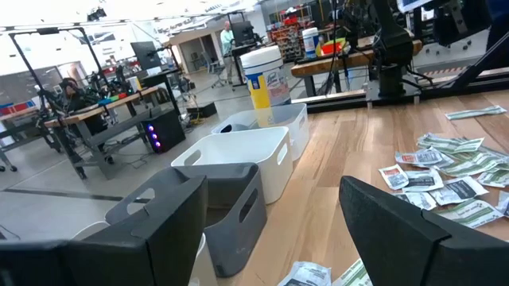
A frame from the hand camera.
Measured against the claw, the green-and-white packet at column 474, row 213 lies right.
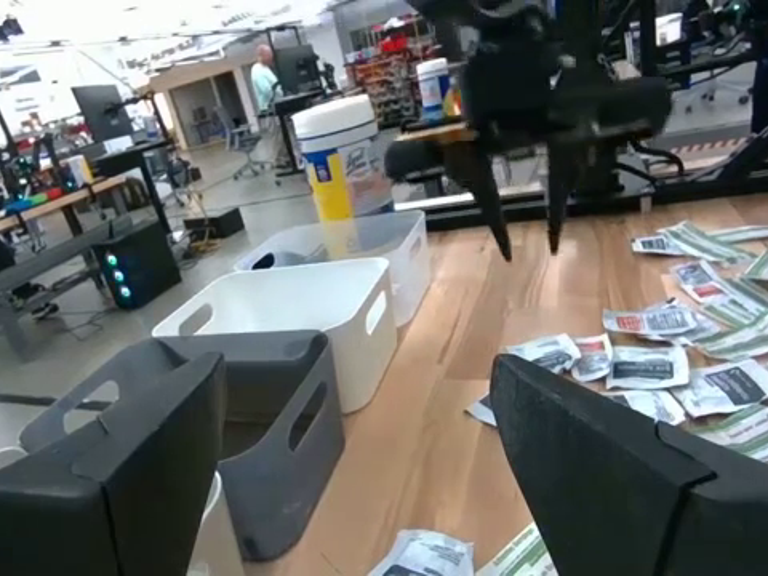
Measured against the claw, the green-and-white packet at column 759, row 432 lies right.
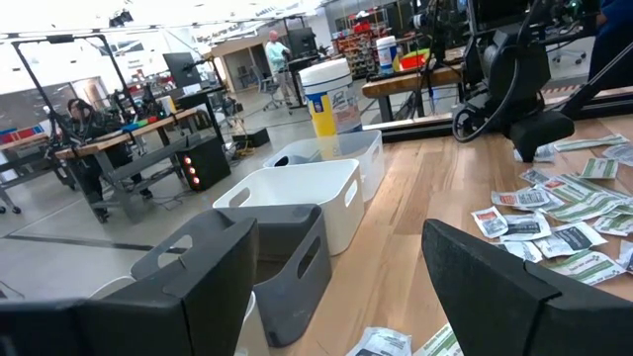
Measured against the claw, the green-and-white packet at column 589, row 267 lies right.
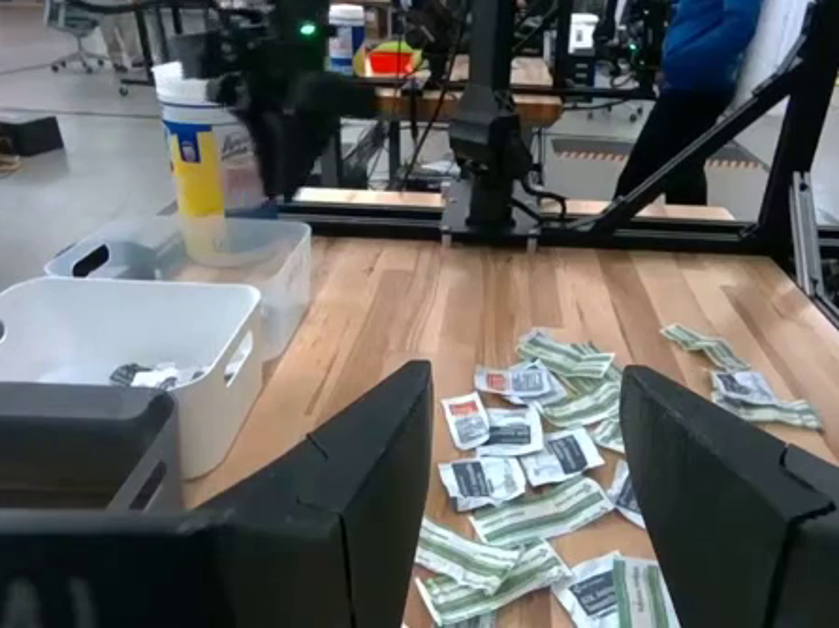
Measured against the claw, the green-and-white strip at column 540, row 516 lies right.
